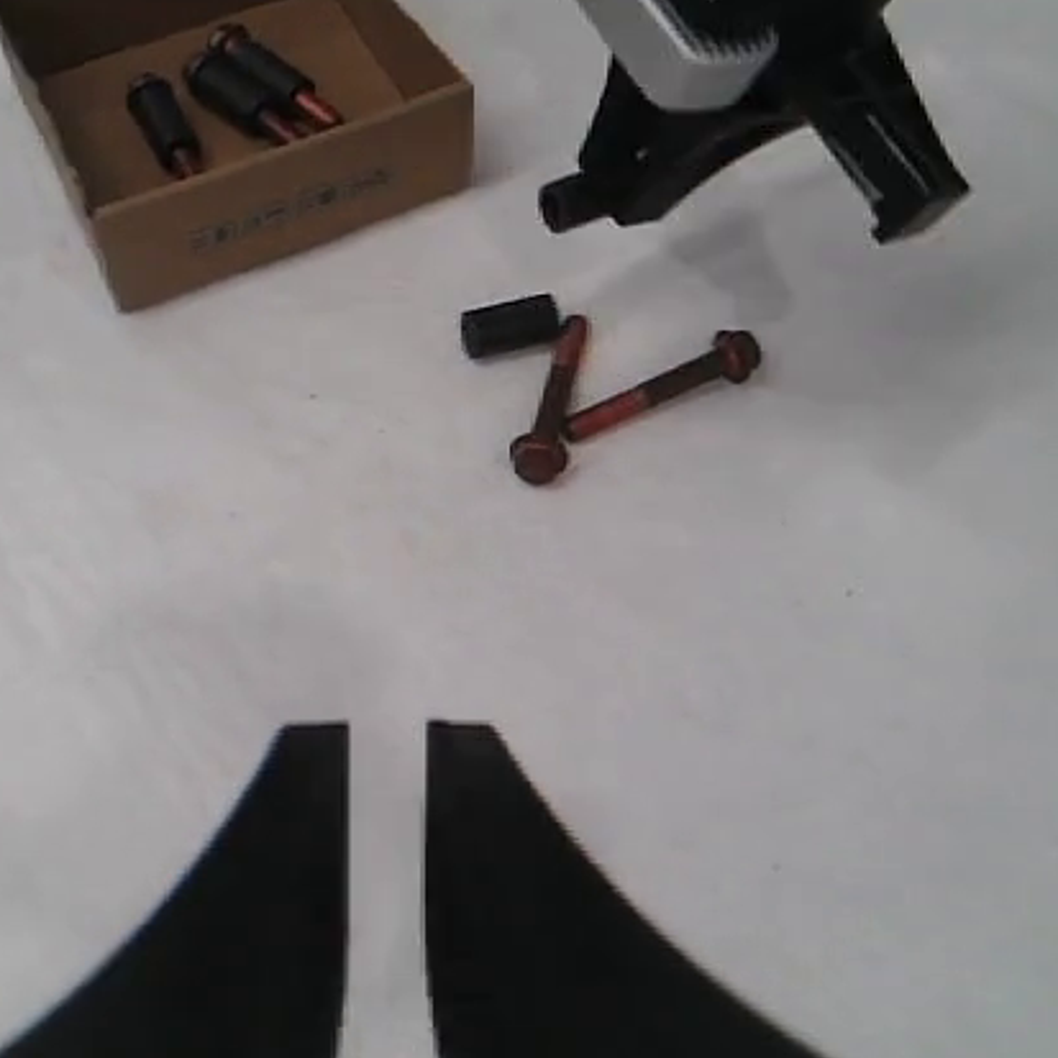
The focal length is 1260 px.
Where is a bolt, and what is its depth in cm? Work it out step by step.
Pixel: (733, 357)
Edge pixels: (578, 443), (757, 343)
Size in pixels = √((757 - 578)² + (443 - 343)²) = 205 px
Actual size ≈ 7.1 cm
Depth = focal length × actual size / size in pixels = 1260 × 7.1 / 205 = 43.6 cm
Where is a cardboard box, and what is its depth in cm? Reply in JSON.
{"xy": [119, 8], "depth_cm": 53.6}
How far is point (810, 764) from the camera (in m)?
0.372
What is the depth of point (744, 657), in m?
0.391
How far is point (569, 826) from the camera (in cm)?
36.7
